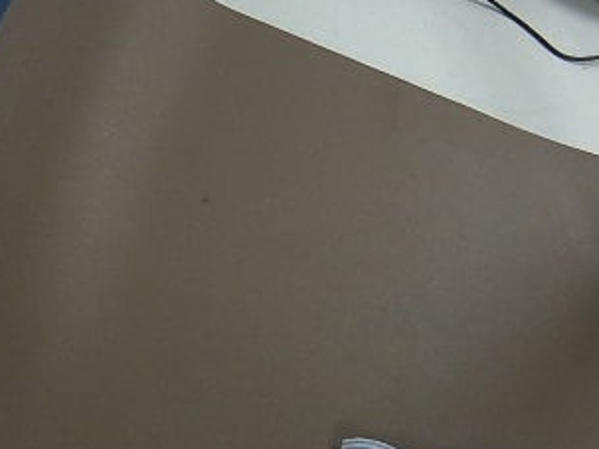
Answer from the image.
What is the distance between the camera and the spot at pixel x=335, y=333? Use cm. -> Roughly 39.4 cm from the viewpoint.
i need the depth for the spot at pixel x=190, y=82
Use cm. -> Roughly 43.4 cm.
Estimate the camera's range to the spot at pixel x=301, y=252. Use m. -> It's about 0.409 m away.
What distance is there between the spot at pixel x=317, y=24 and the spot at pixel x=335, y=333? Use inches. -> Somewhere around 11.9 in.
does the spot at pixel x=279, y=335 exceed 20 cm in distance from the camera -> Yes
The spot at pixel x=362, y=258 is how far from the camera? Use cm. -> 41.9 cm, roughly.
